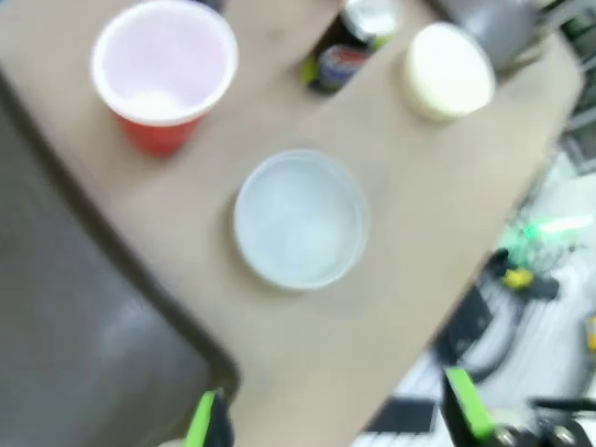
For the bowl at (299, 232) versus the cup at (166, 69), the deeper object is the bowl.
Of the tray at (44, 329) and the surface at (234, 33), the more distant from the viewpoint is the surface at (234, 33).
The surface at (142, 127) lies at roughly 24.6 centimetres from the camera.
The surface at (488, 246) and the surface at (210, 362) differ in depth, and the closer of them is the surface at (210, 362).
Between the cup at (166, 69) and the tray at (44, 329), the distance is 23.8 centimetres.
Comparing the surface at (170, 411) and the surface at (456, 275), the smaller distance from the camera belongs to the surface at (170, 411).
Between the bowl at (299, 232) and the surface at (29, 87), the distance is 29.5 centimetres.
